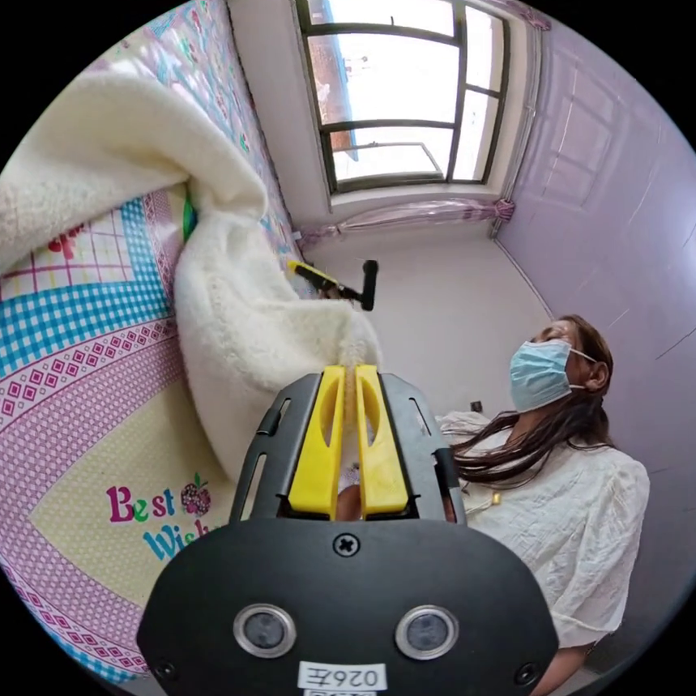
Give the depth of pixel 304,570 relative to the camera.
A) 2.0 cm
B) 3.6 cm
B
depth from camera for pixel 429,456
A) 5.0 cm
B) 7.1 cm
B
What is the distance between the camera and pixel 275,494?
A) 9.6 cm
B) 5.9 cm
B
